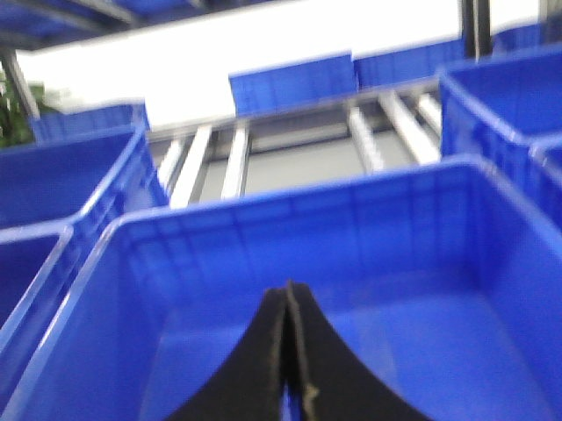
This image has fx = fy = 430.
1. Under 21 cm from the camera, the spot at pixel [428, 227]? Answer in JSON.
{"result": false}
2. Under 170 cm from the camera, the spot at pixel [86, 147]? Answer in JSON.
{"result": true}
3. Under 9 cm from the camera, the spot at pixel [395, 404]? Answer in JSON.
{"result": true}
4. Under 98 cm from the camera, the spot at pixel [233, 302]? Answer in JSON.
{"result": true}
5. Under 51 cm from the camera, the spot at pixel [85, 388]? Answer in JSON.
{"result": true}
